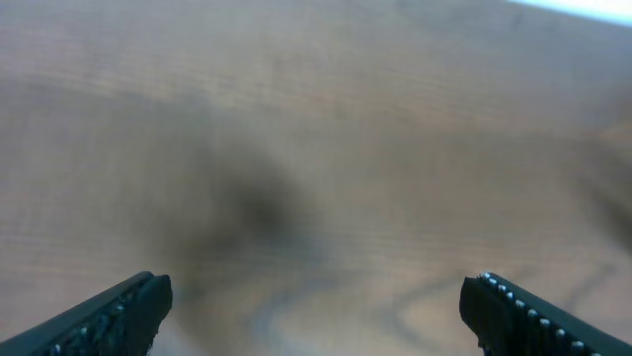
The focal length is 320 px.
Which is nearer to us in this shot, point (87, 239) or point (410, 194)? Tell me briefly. Pretty sure it's point (87, 239).
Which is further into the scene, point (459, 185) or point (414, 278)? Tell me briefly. Point (459, 185), by depth.
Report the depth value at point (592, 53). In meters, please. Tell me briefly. It's 0.589 m away.
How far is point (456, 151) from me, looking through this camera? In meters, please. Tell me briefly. The depth is 0.384 m.
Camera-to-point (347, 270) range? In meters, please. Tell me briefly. It's 0.283 m away.
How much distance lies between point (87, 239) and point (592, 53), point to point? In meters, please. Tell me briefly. Somewhere around 0.816 m.
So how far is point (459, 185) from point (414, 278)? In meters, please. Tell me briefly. I get 0.128 m.
